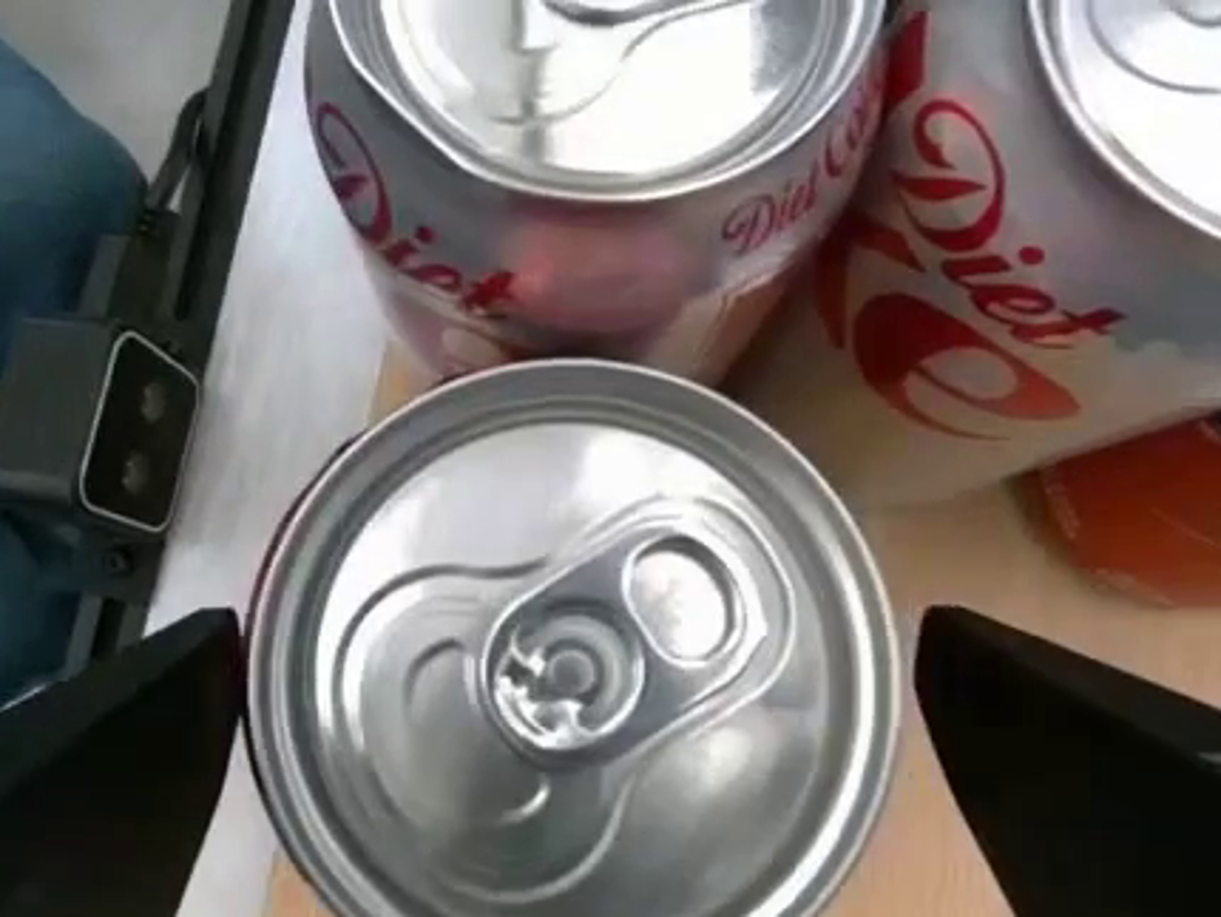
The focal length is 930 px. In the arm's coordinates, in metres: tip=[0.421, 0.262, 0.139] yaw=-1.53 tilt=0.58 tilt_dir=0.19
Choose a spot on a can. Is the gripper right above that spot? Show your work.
Can: pixel (569, 682)
Where the gripper would land: (585, 669)
Gap right in the picture ≈ -0.001 m
Gap up in the picture ≈ -0.002 m
Picture right, in the arm's axes = (cos(yaw), sin(yaw)) = (cos(-1.53), sin(-1.53)) = (0.041, -0.999)
Picture up, in the arm's axes = (-sin(yaw), cos(yaw)) = (0.999, 0.041)
Move = gap right × picture right + gap up × picture up = -0.001 × (0.041, -0.999) + (-0.002) × (0.999, 0.041) = (-0.002, 0.001) m
New position = tip + move = (0.421, 0.262) + (-0.002, 0.001) = (0.419, 0.263) m
Distance to move = √((-0.002)² + 0.001²) = 0.002 m
Lined up (within 0.02 m)? 0.002 < 0.02, so yes
